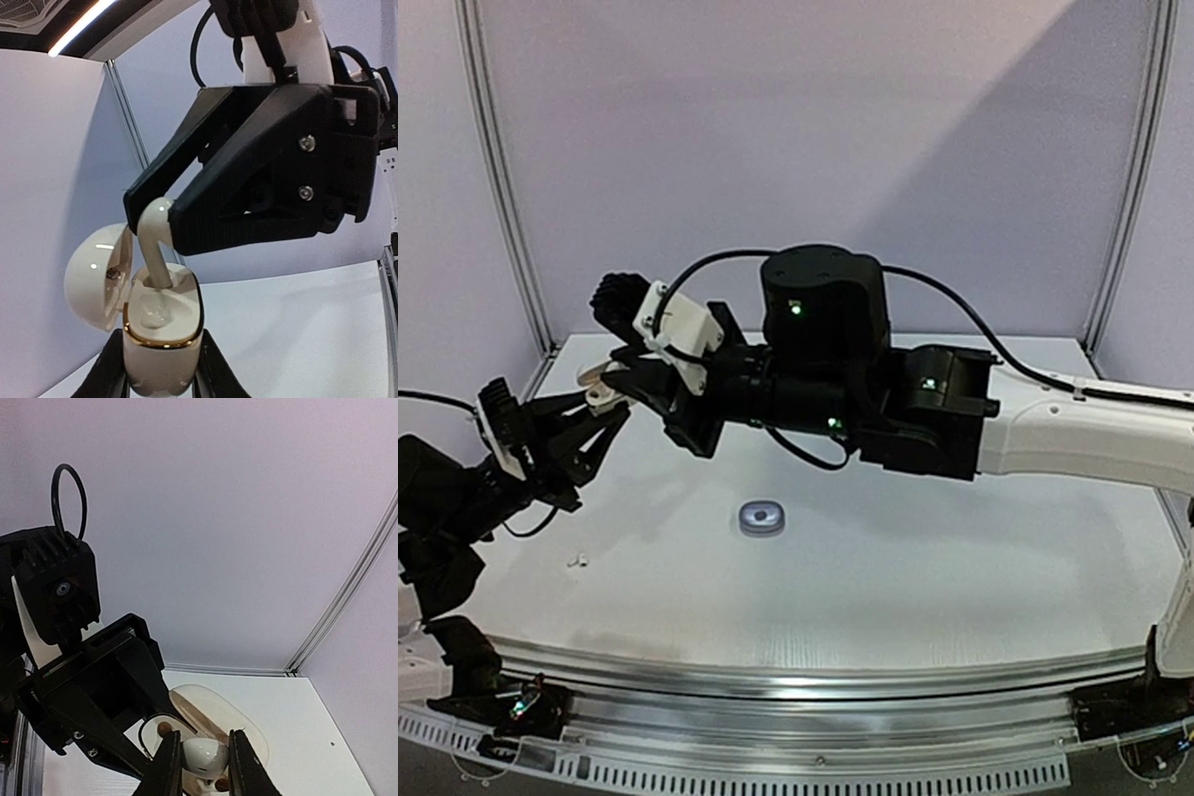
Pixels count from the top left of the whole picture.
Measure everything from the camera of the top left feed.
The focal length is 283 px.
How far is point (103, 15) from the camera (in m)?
2.138
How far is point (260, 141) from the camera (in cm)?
8.7
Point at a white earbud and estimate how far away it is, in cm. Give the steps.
Position in the image: (153, 241)
Opposite edges: (154, 200), (155, 288)
Size in pixels = sqrt((155 - 154)^2 + (288 - 200)^2) = 88 px
Physical size: about 2.9 cm
Depth = focal length * physical size / size in pixels = 283 * 2.9 / 88 = 9.3 cm
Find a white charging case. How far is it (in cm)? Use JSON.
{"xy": [161, 352], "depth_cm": 6.5}
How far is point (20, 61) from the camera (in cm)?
72.9
